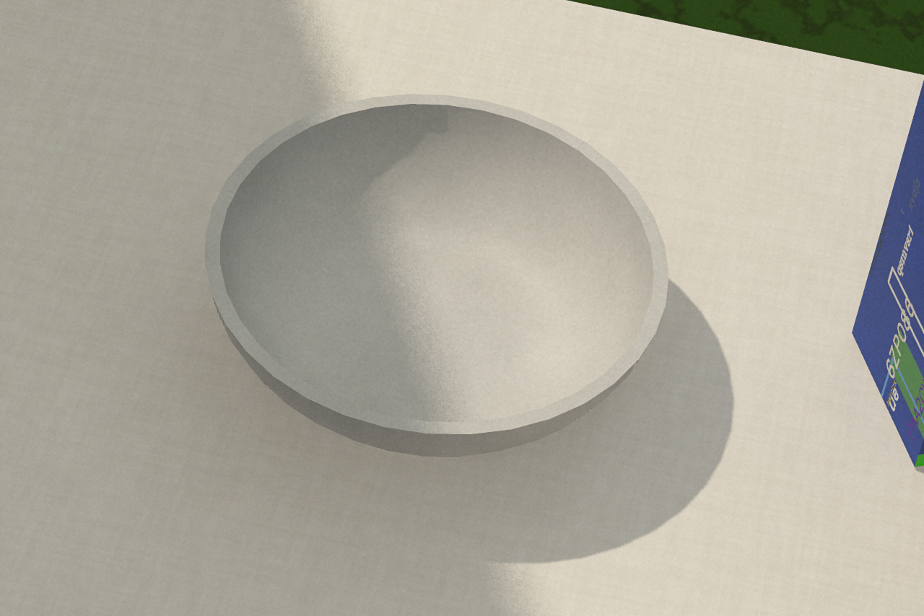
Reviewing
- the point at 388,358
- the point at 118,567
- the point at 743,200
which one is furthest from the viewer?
the point at 743,200

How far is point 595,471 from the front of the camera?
1.855ft

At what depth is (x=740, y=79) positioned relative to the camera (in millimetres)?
647

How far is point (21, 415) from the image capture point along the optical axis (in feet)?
1.844

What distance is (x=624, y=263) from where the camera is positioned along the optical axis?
578mm

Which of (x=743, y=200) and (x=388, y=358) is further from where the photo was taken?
(x=743, y=200)

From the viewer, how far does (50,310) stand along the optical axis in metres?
0.581

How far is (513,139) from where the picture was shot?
0.593 metres

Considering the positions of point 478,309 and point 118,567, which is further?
point 478,309

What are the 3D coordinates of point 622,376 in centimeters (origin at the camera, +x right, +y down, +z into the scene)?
(3.1, 1.3, 54.7)

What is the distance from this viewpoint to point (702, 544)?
1.822 ft

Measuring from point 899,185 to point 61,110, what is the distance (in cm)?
18.6

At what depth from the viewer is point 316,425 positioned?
22.32 inches

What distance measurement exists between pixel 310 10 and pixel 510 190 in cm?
8.2

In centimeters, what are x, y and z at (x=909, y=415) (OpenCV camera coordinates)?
(9.0, 2.2, 57.1)

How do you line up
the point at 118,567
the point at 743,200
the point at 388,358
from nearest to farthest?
the point at 118,567, the point at 388,358, the point at 743,200

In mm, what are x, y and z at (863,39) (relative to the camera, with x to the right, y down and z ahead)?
(156, -105, 1101)

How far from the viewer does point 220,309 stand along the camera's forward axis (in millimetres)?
548

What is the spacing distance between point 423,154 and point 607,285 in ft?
0.163

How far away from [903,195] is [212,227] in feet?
0.450

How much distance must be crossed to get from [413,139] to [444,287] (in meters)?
0.032

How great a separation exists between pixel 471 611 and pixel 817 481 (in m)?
0.079

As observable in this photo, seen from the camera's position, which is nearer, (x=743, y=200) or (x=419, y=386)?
(x=419, y=386)
